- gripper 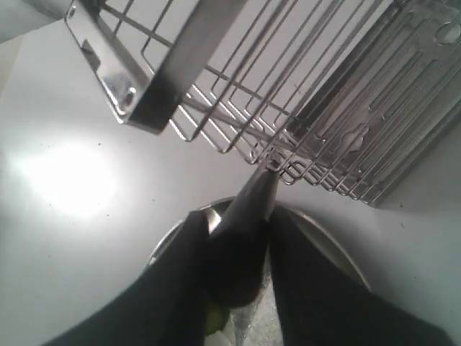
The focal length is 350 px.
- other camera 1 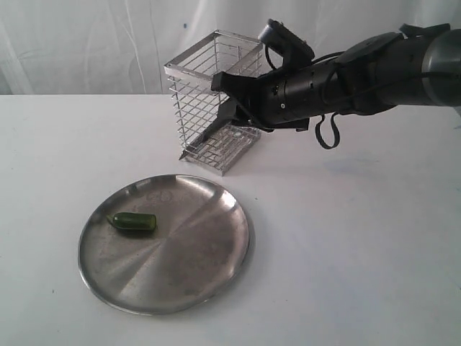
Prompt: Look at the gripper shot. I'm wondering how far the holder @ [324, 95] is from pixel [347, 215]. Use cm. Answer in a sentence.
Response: The estimated distance from the holder @ [324, 95] to pixel [347, 215] is 10.7 centimeters.

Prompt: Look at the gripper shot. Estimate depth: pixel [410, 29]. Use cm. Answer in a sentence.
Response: Seen from the camera, pixel [410, 29] lies at a depth of 27.9 centimeters.

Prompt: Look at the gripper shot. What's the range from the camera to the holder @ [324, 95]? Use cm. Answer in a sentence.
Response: The estimated depth of the holder @ [324, 95] from the camera is 31.2 centimeters.

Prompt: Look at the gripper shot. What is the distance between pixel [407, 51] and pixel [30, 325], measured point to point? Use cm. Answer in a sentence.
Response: The distance from pixel [407, 51] to pixel [30, 325] is 56.5 centimeters.

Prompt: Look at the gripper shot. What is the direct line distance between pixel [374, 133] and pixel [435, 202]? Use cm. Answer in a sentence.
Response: Pixel [374, 133] and pixel [435, 202] sit about 6.6 centimeters from each other.

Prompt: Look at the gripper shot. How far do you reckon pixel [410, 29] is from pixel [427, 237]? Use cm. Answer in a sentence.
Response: Pixel [427, 237] lies at a distance from pixel [410, 29] of about 15.9 centimeters.

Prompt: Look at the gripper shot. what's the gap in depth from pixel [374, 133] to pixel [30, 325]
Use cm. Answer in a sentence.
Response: The extra depth of pixel [30, 325] over pixel [374, 133] is 22.1 centimeters.

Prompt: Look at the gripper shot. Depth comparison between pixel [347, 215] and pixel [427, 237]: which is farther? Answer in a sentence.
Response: Of the two, pixel [347, 215] and pixel [427, 237], the farther is pixel [347, 215].

